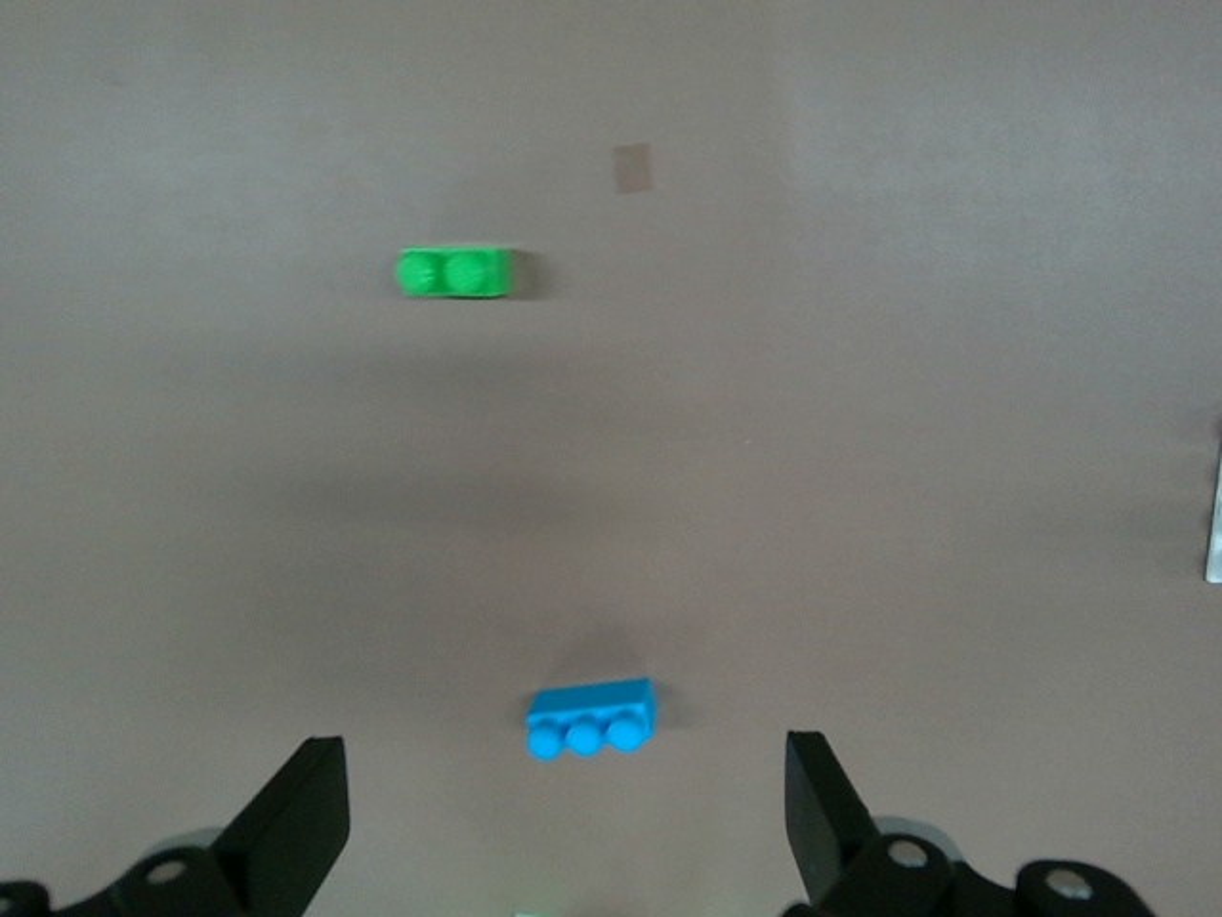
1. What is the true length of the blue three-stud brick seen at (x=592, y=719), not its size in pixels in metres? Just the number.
0.099
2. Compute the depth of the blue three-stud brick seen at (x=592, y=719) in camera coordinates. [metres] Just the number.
0.558
